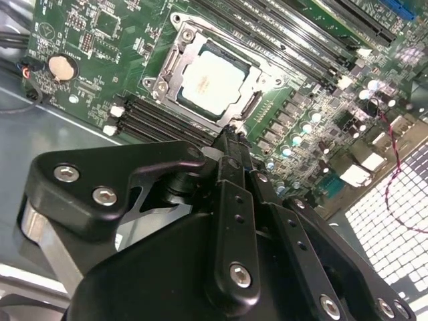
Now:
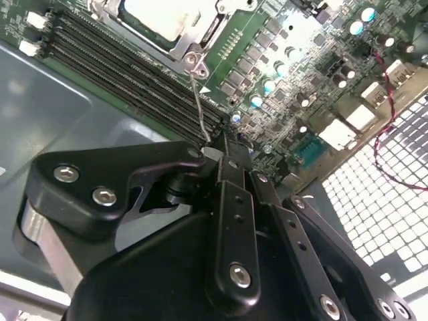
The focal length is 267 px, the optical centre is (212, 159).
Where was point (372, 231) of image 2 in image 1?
[389, 257]
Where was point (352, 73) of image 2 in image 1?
[364, 126]
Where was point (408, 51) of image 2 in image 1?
[407, 108]
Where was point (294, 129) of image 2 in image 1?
[318, 168]
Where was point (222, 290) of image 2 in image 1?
on the gripper
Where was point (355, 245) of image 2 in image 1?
[376, 268]
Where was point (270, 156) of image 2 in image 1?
[298, 190]
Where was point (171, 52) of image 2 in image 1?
[218, 122]
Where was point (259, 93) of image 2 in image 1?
[288, 144]
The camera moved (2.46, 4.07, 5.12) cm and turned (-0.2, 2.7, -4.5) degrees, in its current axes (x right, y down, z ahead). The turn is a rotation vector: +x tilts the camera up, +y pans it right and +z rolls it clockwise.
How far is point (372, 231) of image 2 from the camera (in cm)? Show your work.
Match in image 1: (389, 257)
Lens distortion: small
With the camera's turn undone = (389, 257) rotated by (0.2, -2.7, 4.5) degrees = (363, 266)
Parallax in y = 266 - 231 = 35 px
Pixels from centre = 266 - 159 = 107 px
Depth = (focal length * move down - pixels from centre * move ahead) / parallax = (267 * 4.07 - 107 * 5.12) / 35 = (1086.69 - 547.84) / 35 = 538.85 / 35 = 15.4 cm
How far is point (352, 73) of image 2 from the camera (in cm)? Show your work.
Match in image 1: (364, 126)
Lens distortion: small
With the camera's turn undone = (364, 126) rotated by (0.2, -2.7, 4.5) degrees = (350, 137)
Parallax in y = 137 - 73 = 64 px
Pixels from centre = 137 - 159 = -22 px
Depth = (focal length * move down - pixels from centre * move ahead) / parallax = (267 * 4.07 - (-22) * 5.12) / 64 = (1086.69 - (-112.64)) / 64 = 1199.33 / 64 = 18.7 cm
